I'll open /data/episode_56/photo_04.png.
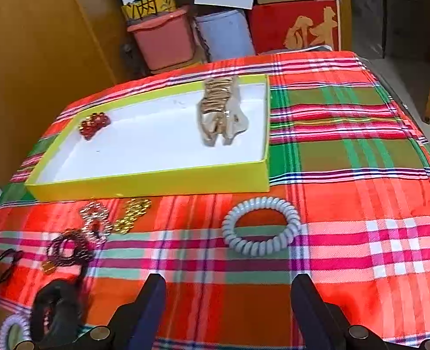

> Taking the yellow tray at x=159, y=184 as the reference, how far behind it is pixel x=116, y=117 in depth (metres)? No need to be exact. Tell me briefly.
Estimated 0.14 m.
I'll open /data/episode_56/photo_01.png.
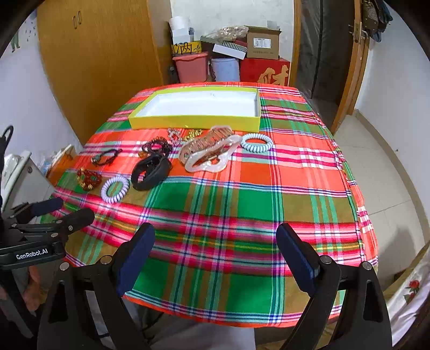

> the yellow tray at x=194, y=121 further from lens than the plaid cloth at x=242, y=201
Yes
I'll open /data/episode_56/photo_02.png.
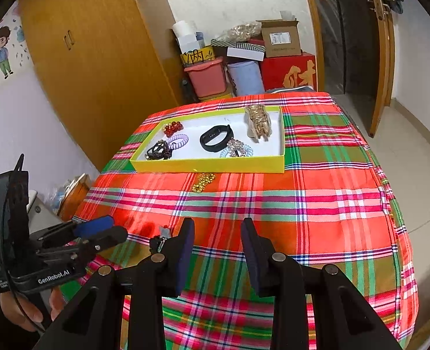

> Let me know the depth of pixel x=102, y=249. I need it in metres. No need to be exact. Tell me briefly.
Around 0.14 m.
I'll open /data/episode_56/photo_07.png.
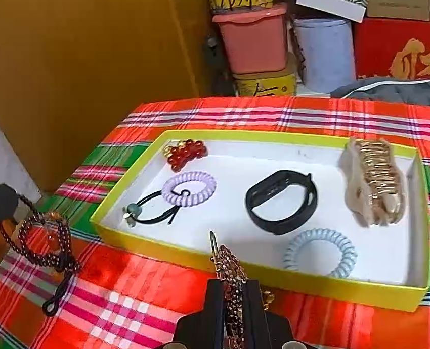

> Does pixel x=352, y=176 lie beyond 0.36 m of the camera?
No
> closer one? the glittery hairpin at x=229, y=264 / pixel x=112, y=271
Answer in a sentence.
The glittery hairpin at x=229, y=264 is nearer.
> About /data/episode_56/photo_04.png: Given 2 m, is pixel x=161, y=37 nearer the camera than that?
Yes
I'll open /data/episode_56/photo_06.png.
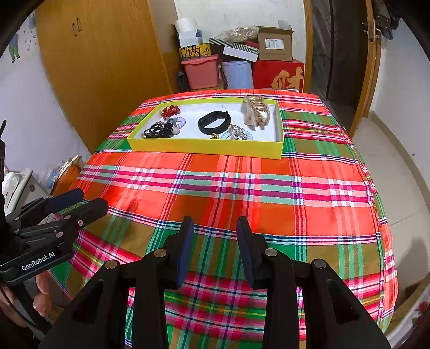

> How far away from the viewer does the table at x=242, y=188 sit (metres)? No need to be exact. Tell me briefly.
About 0.21 m from the camera.
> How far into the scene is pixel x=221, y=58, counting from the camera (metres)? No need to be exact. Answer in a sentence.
Its depth is about 0.83 m.
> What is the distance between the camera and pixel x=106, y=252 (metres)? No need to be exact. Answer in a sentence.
It's 0.17 m away.
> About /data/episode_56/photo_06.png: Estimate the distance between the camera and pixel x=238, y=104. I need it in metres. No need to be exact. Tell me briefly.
Roughly 0.33 m.
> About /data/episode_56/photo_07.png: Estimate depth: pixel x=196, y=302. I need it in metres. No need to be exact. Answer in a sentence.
It's about 0.22 m away.
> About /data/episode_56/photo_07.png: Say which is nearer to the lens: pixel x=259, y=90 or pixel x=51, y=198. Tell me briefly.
Pixel x=51, y=198, I think.
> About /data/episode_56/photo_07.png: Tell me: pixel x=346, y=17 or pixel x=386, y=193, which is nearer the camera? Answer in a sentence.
It looks like pixel x=386, y=193 is nearer.
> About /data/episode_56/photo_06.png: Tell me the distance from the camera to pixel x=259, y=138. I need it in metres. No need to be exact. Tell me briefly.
0.27 m or so.
